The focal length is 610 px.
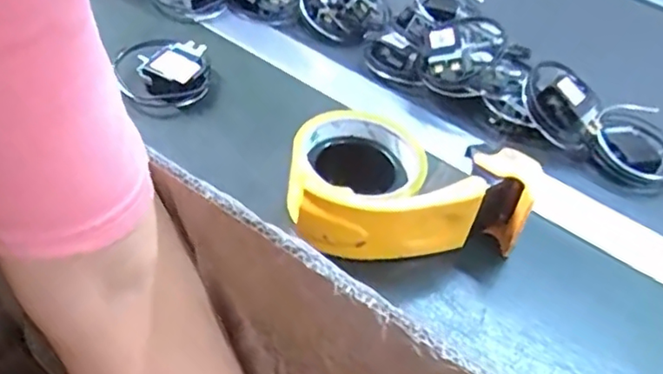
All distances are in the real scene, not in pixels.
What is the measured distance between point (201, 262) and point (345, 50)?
341 mm

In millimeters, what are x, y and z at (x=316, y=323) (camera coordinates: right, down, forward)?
(-7, 60, 269)

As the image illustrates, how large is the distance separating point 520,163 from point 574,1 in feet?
1.567

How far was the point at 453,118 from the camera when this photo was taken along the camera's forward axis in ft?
1.809

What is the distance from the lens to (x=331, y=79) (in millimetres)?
590

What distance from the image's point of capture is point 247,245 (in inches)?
10.92

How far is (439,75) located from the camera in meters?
0.527

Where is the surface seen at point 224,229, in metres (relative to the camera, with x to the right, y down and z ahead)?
(-0.050, 0.020, 0.282)

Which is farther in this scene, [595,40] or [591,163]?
[595,40]

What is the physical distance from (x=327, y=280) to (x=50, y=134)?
0.125m

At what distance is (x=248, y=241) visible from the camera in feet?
0.904

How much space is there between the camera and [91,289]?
0.275 metres

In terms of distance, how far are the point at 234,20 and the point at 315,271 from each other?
430 millimetres

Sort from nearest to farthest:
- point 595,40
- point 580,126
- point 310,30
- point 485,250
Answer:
point 485,250, point 580,126, point 310,30, point 595,40

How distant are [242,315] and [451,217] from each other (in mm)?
171

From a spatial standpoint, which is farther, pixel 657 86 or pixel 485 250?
pixel 657 86

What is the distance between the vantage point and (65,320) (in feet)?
0.917

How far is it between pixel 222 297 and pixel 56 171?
4.18 inches

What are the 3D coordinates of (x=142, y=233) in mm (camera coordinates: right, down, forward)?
(-88, 22, 280)

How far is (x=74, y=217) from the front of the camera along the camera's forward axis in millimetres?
247

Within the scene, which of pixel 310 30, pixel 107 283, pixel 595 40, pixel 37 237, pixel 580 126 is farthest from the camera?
pixel 595 40

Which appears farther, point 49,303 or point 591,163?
point 591,163

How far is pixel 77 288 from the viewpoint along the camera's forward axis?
0.899 feet
